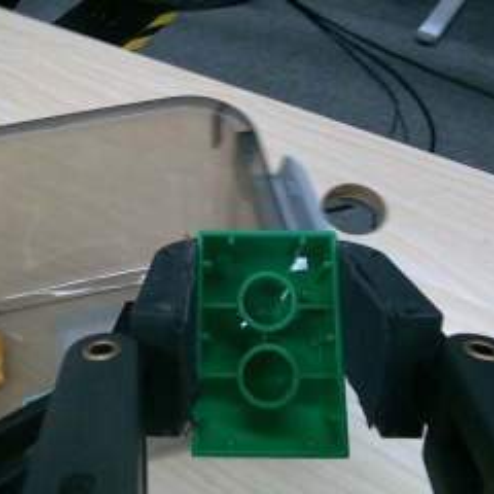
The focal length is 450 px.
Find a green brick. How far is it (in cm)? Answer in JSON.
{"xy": [268, 412], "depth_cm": 8.7}
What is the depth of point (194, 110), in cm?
22.4
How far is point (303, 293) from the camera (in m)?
0.094
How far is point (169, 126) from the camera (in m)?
0.231
